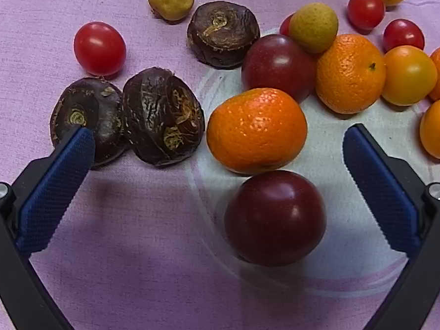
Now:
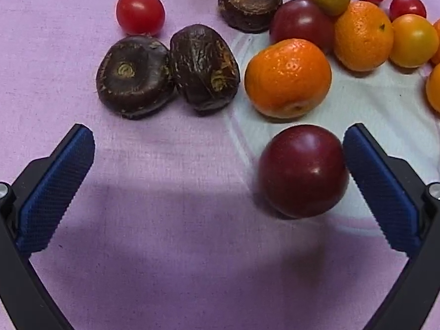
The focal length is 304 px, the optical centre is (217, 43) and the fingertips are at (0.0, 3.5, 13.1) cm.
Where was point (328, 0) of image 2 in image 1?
[309, 37]
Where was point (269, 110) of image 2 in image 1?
[233, 169]
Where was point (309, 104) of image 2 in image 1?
[279, 163]
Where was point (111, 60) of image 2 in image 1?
[63, 105]
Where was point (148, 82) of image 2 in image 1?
[99, 134]
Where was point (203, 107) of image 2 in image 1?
[158, 164]
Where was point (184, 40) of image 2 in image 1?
[135, 92]
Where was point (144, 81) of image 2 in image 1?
[96, 133]
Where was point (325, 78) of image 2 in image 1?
[298, 136]
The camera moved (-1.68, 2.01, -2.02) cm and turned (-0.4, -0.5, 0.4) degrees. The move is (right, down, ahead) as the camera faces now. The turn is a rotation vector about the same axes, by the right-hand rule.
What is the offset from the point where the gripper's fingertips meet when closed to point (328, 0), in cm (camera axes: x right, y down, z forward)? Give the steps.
Same point in image 1: (309, 37)
Lens distortion: small
Without the rotation = (309, 37) rotated by (0.4, 0.5, -0.4) degrees = (312, 34)
Parallax in y = 34 - 0 = 34 px
Pixels from centre = 34 - 43 = -9 px
Depth = (focal length × move down - pixels from centre × move ahead) / parallax = (304 × 2.01 - (-9) × (-2.02)) / 34 = (611.04 - 18.18) / 34 = 592.86 / 34 = 17.4 cm
Right of the camera ≈ 6.7 cm
Down from the camera ≈ -2.6 cm
From the fingertips = (right, down, depth) - fingertips = (6.7, -2.6, 17.4) - (0.0, 3.5, 13.1) = (6.7, -6.1, 4.3) cm
Would the fingertips close on that exact spot? no
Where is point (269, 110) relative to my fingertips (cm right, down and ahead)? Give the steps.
Same point in image 1: (233, 169)
Lens distortion: too large to triangulate
Depth ≈ 14.1 cm
Right of the camera = (x - centre x) × depth / focal length = (269 - 217) × 14.1 / 304 = 2.4 cm
Down from the camera = (y - centre y) × depth / focal length = (110 - 43) × 14.1 / 304 = 3.1 cm
From the fingertips = (right, down, depth) - fingertips = (2.4, 3.1, 14.1) - (0.0, 3.5, 13.1) = (2.4, -0.4, 1.0) cm
Would the fingertips close on that exact spot? maybe
